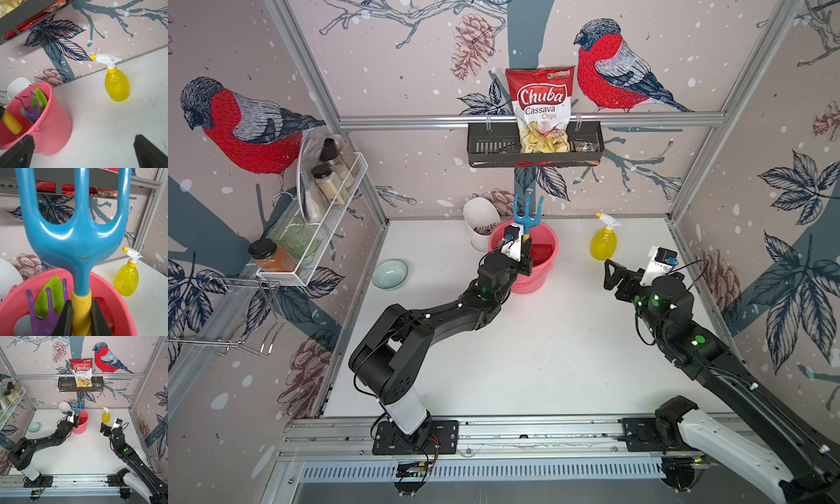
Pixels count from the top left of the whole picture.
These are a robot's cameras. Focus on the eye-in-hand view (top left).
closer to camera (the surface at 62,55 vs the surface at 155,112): The surface at 155,112
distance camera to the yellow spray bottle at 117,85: 35 cm
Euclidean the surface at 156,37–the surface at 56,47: 52 cm
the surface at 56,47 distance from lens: 56 cm
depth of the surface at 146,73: 44 cm
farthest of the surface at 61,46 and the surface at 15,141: The surface at 61,46
